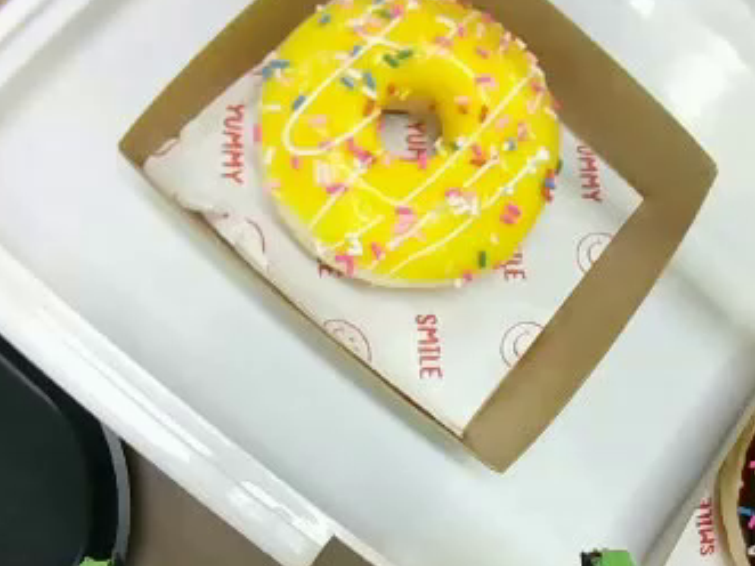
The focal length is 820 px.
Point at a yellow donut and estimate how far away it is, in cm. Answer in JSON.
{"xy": [436, 217], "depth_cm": 22.8}
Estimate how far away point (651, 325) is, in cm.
28.0
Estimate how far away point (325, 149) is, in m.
0.23
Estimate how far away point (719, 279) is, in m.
0.29
